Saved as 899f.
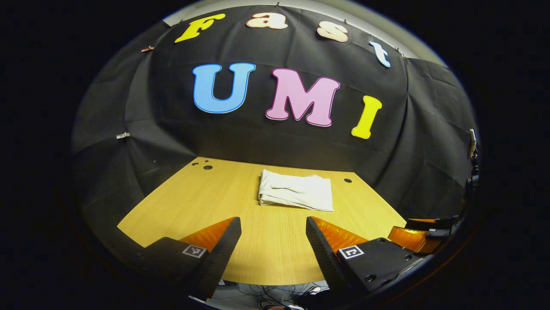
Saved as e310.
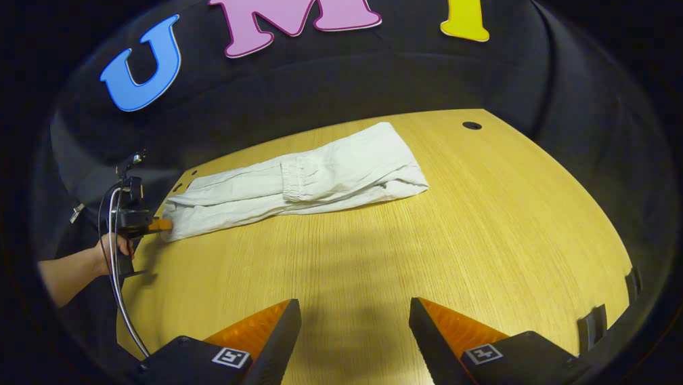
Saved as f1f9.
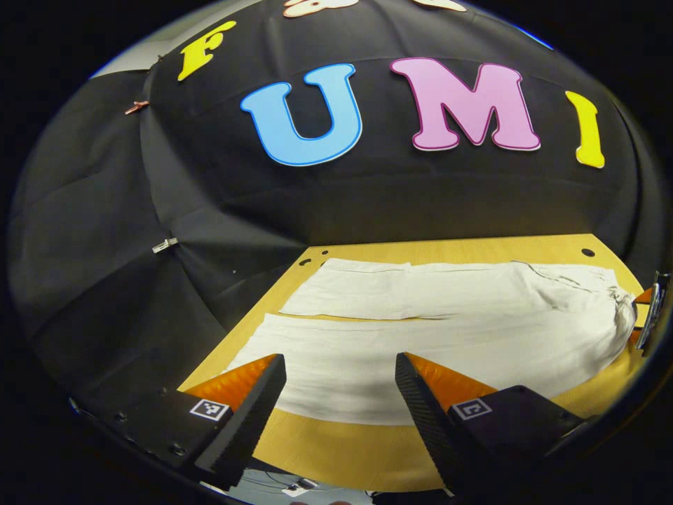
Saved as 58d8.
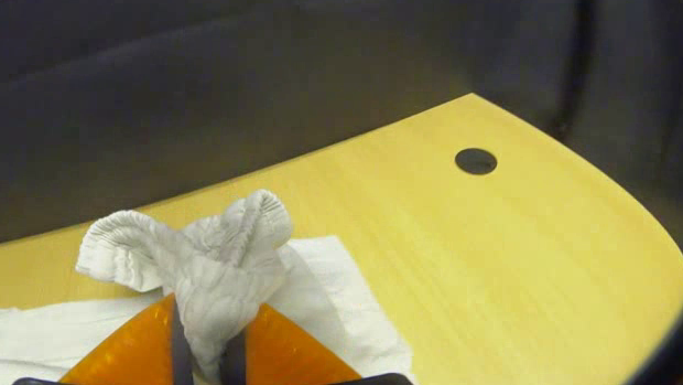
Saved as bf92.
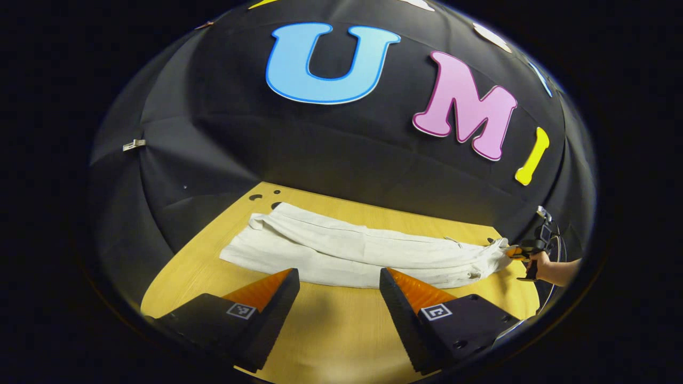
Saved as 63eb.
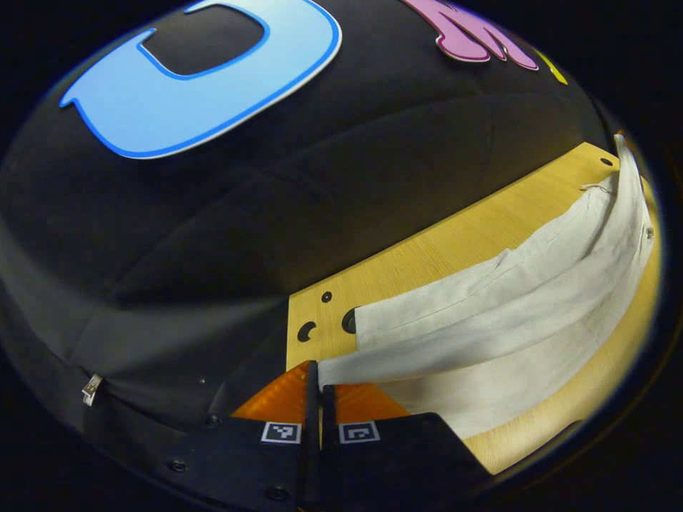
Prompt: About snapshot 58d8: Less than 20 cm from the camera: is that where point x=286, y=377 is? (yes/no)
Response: yes

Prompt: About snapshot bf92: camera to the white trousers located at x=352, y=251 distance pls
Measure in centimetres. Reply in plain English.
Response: The camera sees the white trousers located at x=352, y=251 at a depth of 36.1 cm.

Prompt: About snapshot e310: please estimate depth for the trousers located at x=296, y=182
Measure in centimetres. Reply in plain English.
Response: The distance between the camera and the trousers located at x=296, y=182 comes out to 35.9 cm.

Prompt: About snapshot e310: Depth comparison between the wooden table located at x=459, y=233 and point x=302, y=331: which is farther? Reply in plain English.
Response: Comparing point x=302, y=331 and the wooden table located at x=459, y=233, the more distant object is the wooden table located at x=459, y=233.

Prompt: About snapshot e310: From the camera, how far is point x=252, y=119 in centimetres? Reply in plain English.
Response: The photo places point x=252, y=119 at a depth of 53.5 cm.

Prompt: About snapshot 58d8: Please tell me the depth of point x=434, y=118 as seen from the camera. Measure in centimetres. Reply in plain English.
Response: Point x=434, y=118 appears at a camera distance of 69.5 cm.

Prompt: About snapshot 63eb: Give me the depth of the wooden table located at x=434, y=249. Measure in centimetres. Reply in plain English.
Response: Looking through the camera, the wooden table located at x=434, y=249 is about 39.5 cm away.

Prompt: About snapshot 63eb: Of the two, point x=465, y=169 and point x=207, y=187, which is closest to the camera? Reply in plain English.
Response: Out of point x=465, y=169 and point x=207, y=187, closest to the camera is point x=207, y=187.

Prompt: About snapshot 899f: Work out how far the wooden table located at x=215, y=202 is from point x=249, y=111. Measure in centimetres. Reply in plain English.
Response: Measured point to point, the wooden table located at x=215, y=202 and point x=249, y=111 are 49.1 cm apart.

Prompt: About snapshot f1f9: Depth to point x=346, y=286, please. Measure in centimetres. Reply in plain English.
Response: Point x=346, y=286 lies at roughly 54.6 cm from the camera.

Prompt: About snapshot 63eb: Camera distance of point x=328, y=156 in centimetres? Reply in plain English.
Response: The camera is separated from point x=328, y=156 by 23.2 cm.

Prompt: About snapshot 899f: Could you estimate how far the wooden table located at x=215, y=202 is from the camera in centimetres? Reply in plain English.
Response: The wooden table located at x=215, y=202 sits 46.6 cm from the camera.

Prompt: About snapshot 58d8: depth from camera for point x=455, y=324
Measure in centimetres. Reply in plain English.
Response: The estimated depth of point x=455, y=324 from the camera is 35.8 cm.

